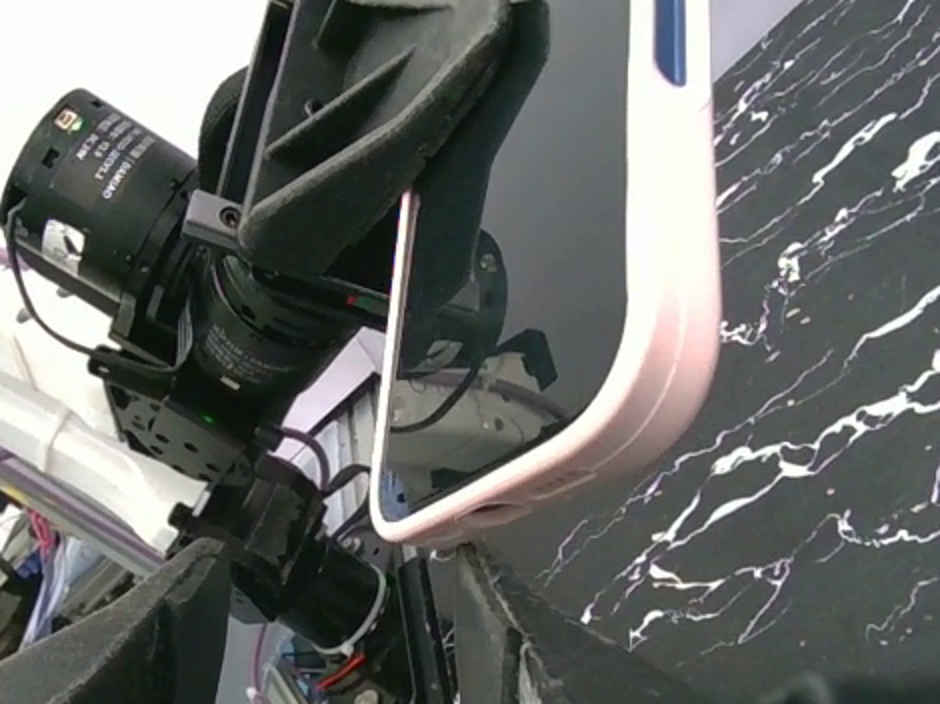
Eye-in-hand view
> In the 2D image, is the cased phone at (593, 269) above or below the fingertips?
above
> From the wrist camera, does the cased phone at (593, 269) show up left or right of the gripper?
right
